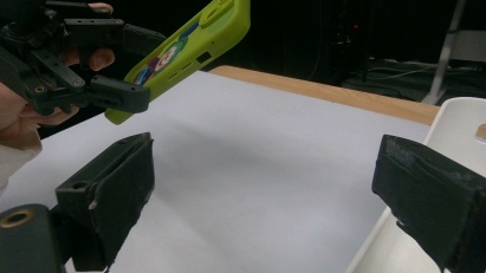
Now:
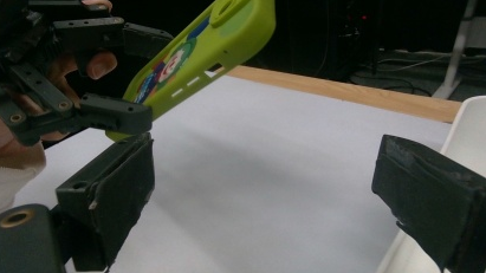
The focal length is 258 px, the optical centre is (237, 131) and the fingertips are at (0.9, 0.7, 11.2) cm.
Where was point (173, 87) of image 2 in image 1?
[169, 72]
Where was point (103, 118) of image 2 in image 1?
[109, 96]
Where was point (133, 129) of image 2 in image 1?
[133, 107]
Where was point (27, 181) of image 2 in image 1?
[24, 163]
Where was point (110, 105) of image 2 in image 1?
[116, 85]
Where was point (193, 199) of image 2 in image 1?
[190, 189]
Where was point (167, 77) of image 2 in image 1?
[162, 66]
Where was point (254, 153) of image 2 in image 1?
[247, 147]
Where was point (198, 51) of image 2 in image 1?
[189, 46]
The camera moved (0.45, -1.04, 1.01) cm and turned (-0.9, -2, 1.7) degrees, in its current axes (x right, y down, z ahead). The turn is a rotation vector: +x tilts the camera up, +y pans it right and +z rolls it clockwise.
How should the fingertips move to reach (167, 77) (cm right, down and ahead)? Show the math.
Same point in image 1: (162, 66)
Lens distortion: small
With the camera's turn undone = (162, 66) rotated by (0.9, 2, -1.7) degrees = (169, 64)
Disparity in y = 64 - 77 = -13 px
Pixels from centre = 64 - 131 = -67 px
Depth = (focal length · move down - pixels from centre · move ahead) / disparity = (258 · (-1.04) - (-67) · 1.01) / (-13) = (-268.32 - (-67.67)) / (-13) = -200.65 / (-13) = 15.4 cm
Right of the camera = (x - centre x) · depth / focal length = (167 - 237) · 15.4 / 258 = -4.2 cm
Down from the camera = (y - centre y) · depth / focal length = (77 - 131) · 15.4 / 258 = -3.2 cm
From the fingertips = (right, down, depth) - fingertips = (-4.2, -3.2, 15.4) - (0.9, 0.7, 11.2) = (-5.1, -3.9, 4.2) cm
Would closing now pinch that exact spot? no
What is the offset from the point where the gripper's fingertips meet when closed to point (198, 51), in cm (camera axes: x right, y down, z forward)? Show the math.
Same point in image 1: (189, 46)
Lens distortion: small
With the camera's turn undone = (189, 46) rotated by (0.9, 2, -1.7) degrees = (195, 43)
Disparity in y = 43 - 51 = -8 px, too small to triangulate
Depth ≈ 14.7 cm
Right of the camera = (x - centre x) · depth / focal length = (198 - 237) · 14.7 / 258 = -2.2 cm
Down from the camera = (y - centre y) · depth / focal length = (51 - 131) · 14.7 / 258 = -4.6 cm
From the fingertips = (right, down, depth) - fingertips = (-2.2, -4.6, 14.7) - (0.9, 0.7, 11.2) = (-3.1, -5.3, 3.5) cm
Would closing now pinch that exact spot? no
